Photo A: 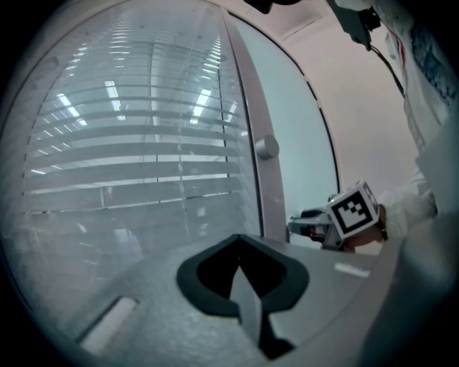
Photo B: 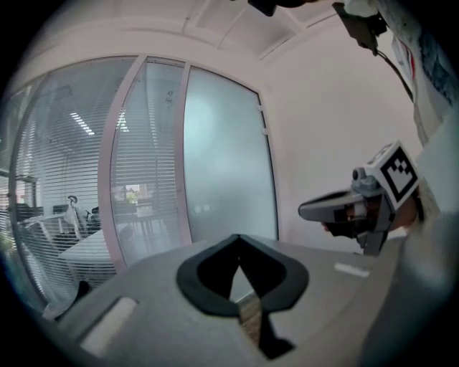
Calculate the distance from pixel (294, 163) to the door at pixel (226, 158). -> The distance of pixel (294, 163) from the door at pixel (226, 158) is about 80.3 cm.
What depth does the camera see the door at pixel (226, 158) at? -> Along the camera's viewing axis, the door at pixel (226, 158) is 80.4 cm out.
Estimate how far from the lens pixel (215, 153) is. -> The camera is separated from pixel (215, 153) by 75.8 cm.
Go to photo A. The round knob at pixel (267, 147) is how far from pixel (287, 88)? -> In the real scene, pixel (287, 88) and the round knob at pixel (267, 147) are separated by 44.1 cm, point to point.
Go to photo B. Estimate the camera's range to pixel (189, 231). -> Pixel (189, 231) is at a depth of 57.4 cm.
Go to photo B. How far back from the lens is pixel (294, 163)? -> The distance from the camera to pixel (294, 163) is 111.5 cm.
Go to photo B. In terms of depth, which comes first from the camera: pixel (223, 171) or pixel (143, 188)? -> Of pixel (223, 171) and pixel (143, 188), the camera is closer to pixel (143, 188).
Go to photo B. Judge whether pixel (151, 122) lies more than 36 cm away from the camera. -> yes
